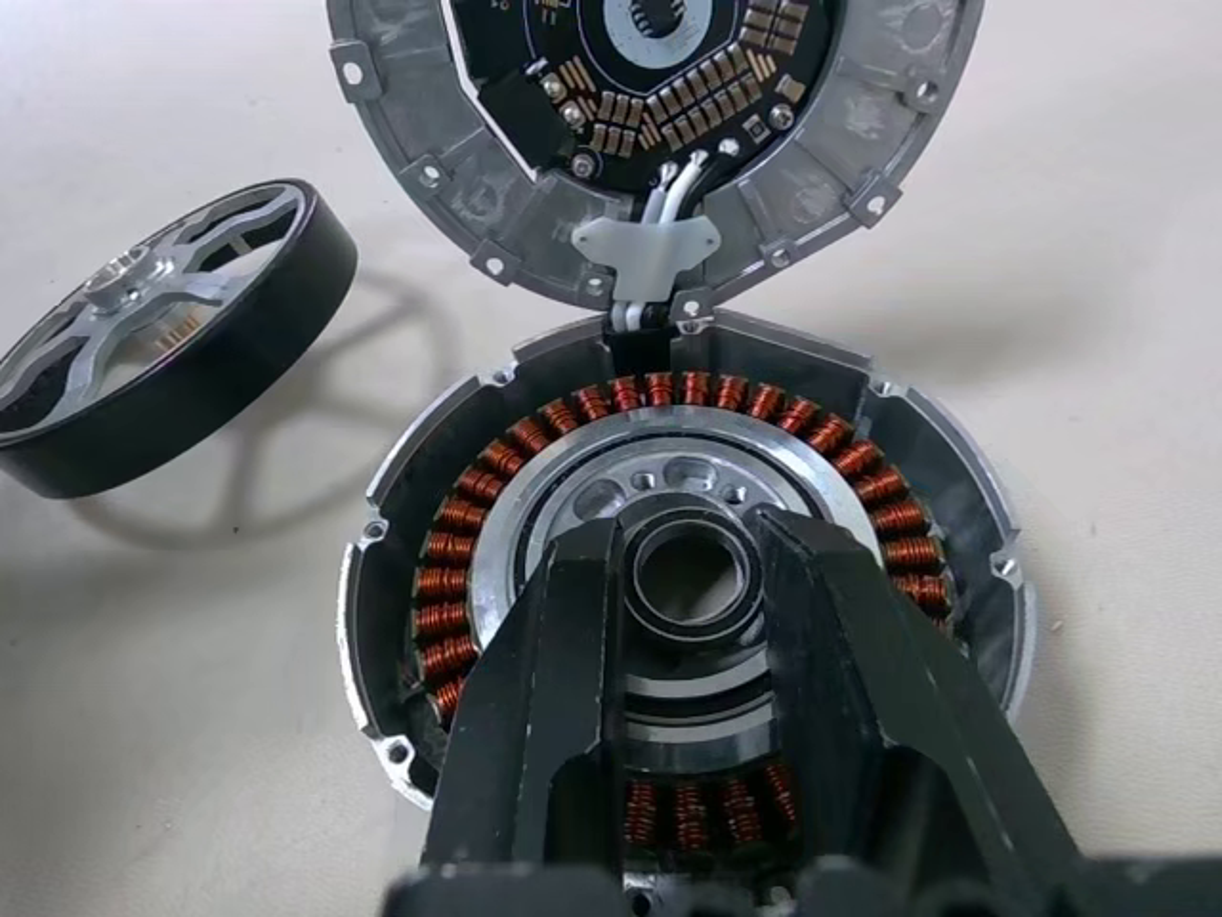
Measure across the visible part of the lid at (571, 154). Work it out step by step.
Actual span ≈ 8.4 cm
Opposite edges: (382, 154), (919, 154)
Span in pixels = 919 - 382 = 537 px
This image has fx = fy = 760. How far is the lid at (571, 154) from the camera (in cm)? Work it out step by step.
Distance from the camera = focal length × actual span / span in pixels = 760 × 8.4 / 537 = 11.9 cm
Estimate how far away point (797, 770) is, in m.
0.086
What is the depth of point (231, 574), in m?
0.151
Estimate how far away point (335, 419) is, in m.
0.175
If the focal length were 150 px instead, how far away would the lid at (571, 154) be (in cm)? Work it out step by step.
Distance from the camera = focal length × actual span / span in pixels = 150 × 8.4 / 537 = 2.3 cm
